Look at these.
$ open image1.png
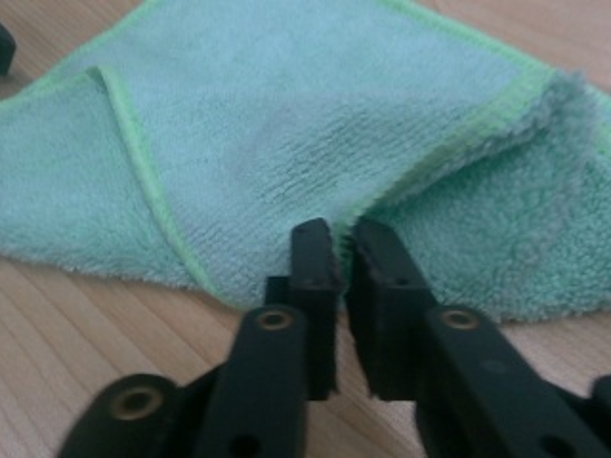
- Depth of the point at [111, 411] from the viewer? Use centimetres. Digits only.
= 5.4
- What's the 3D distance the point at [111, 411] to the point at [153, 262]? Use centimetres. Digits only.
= 6.4
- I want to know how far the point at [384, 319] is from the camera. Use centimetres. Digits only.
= 7.4
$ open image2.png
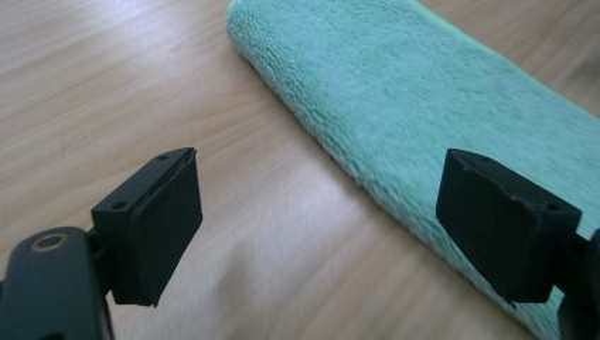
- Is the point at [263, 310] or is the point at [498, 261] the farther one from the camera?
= point at [263, 310]
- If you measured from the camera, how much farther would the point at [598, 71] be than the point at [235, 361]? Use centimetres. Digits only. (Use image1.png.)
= 9.8
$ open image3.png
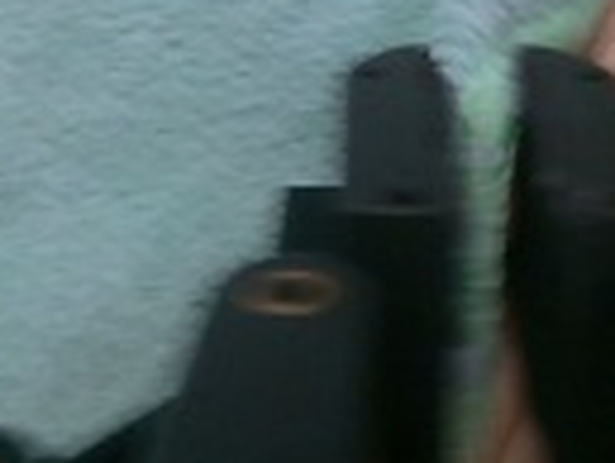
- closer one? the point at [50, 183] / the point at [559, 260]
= point at [559, 260]
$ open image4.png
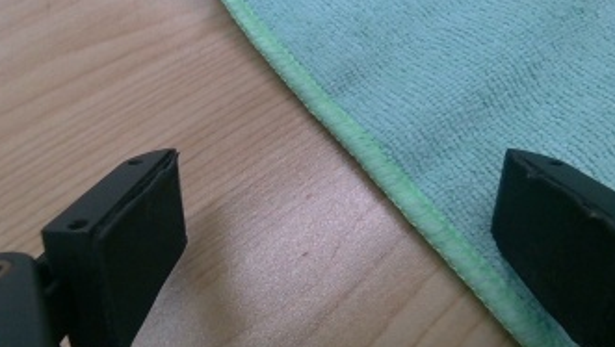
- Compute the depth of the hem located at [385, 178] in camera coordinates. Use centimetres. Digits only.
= 11.1
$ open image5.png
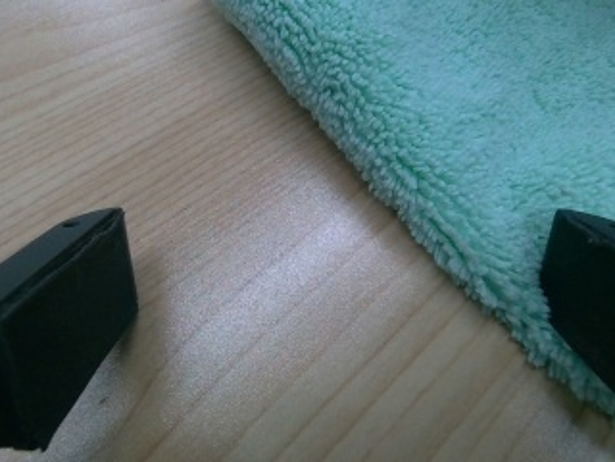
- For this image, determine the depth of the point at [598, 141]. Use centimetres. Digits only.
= 10.2
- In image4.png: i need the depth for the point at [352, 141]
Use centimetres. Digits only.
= 11.5
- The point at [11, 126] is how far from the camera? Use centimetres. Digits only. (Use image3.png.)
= 10.3
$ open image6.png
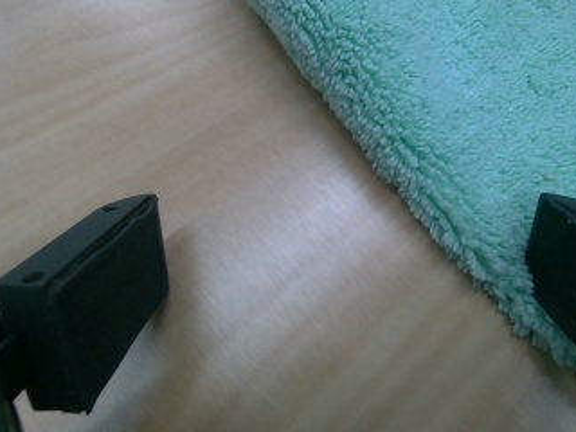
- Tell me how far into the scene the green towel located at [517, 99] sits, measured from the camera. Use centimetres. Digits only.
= 9.7
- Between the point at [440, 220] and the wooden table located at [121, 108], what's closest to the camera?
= point at [440, 220]
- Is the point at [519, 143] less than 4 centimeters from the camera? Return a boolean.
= False
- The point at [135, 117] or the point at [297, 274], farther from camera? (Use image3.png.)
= point at [135, 117]
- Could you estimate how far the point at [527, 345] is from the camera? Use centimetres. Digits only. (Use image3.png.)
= 8.9
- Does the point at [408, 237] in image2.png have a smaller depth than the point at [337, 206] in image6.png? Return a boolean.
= False
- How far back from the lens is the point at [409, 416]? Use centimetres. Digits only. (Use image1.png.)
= 11.4
